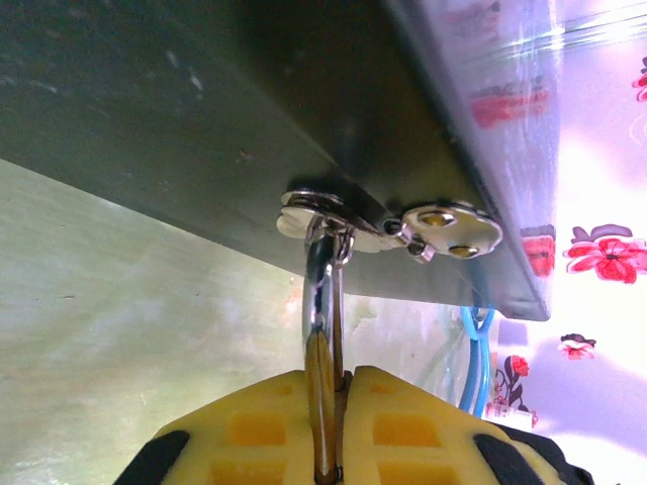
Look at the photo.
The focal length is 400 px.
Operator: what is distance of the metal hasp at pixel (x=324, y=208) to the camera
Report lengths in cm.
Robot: About 6.7 cm
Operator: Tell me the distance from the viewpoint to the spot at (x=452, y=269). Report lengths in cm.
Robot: About 11.2 cm
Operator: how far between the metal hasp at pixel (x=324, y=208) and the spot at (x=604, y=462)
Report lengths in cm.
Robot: About 66.2 cm
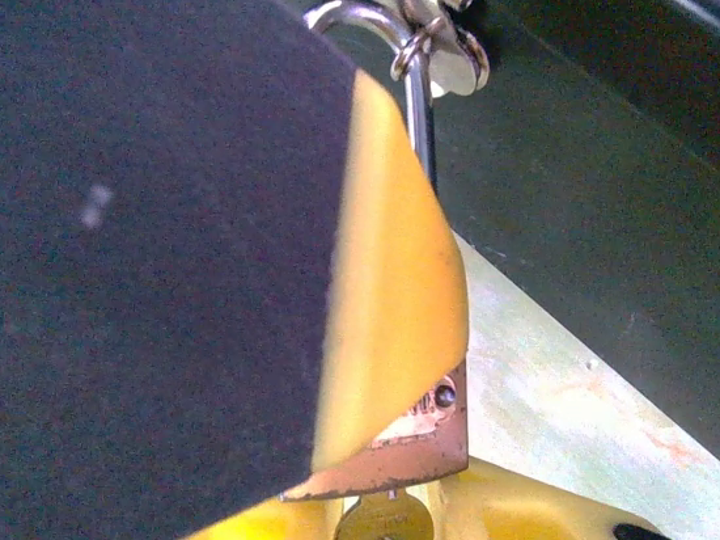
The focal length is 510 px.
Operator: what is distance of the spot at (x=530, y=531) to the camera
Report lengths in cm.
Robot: About 7.1 cm
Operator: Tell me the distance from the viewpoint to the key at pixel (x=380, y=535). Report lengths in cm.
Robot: About 7.6 cm
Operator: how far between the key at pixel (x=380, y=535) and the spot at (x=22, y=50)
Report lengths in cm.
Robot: About 7.4 cm
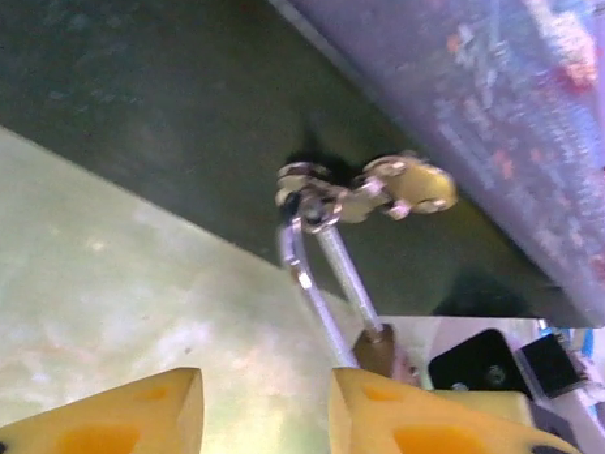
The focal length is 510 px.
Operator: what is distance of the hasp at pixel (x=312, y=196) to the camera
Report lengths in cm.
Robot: About 10.1 cm
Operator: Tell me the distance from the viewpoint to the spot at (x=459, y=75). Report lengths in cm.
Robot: About 10.1 cm
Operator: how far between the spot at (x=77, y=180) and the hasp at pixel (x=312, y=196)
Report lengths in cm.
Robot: About 6.5 cm
